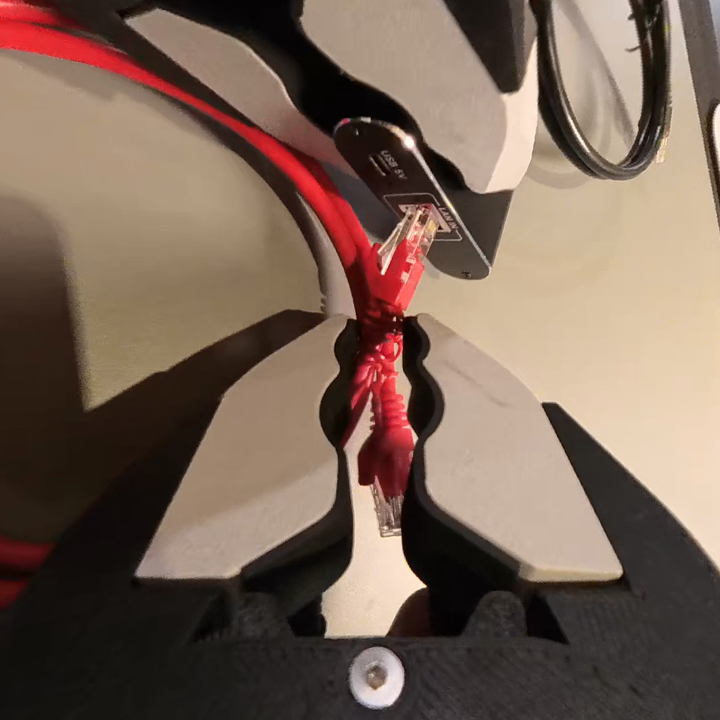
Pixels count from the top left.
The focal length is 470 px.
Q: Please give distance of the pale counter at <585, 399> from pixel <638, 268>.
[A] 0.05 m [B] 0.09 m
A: [B] 0.09 m
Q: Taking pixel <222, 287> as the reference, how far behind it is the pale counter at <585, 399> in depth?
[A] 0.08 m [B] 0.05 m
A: [A] 0.08 m
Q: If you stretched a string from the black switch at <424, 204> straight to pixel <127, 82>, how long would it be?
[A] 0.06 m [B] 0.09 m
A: [B] 0.09 m
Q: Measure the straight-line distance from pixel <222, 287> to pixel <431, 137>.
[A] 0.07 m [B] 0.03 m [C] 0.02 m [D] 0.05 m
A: [A] 0.07 m
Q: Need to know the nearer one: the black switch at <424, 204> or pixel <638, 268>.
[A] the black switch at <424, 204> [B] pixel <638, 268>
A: [A] the black switch at <424, 204>
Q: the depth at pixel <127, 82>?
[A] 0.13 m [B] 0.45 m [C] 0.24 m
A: [A] 0.13 m
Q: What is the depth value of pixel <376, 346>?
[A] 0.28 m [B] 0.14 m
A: [B] 0.14 m
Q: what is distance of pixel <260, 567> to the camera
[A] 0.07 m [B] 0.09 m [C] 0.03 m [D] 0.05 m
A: [A] 0.07 m
